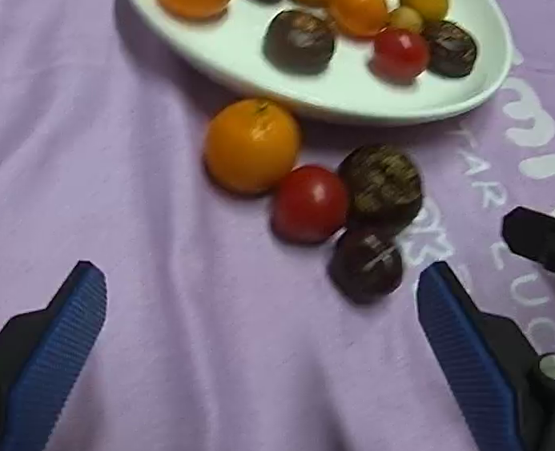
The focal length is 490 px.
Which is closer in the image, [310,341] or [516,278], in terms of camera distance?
[310,341]

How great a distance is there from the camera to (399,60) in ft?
0.842

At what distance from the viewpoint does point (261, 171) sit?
201 millimetres

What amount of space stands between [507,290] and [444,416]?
75 millimetres

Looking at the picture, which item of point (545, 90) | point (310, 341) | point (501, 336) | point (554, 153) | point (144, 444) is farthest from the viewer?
point (545, 90)

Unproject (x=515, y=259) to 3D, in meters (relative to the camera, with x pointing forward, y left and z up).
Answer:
(0.233, -0.122, -0.021)

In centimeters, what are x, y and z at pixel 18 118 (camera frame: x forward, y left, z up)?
(20.6, 12.3, 4.7)

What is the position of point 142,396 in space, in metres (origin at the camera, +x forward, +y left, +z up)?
(0.162, 0.046, -0.062)

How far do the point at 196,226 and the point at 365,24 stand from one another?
162 mm

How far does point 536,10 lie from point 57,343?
18.02 inches

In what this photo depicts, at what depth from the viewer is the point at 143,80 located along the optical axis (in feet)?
0.777

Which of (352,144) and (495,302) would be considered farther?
(352,144)

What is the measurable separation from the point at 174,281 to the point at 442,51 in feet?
0.675

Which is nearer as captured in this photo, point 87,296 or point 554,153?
point 87,296

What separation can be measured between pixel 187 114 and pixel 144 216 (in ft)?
0.199

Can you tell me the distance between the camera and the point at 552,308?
0.221 meters

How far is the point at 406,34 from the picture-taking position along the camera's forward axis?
10.07 inches

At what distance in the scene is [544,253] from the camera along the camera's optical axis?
15.7cm

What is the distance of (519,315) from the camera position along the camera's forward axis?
0.216 m

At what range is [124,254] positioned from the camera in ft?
0.617

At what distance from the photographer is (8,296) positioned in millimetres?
166

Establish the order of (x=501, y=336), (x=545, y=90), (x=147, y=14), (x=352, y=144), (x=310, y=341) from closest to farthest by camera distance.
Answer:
(x=501, y=336) < (x=310, y=341) < (x=147, y=14) < (x=352, y=144) < (x=545, y=90)
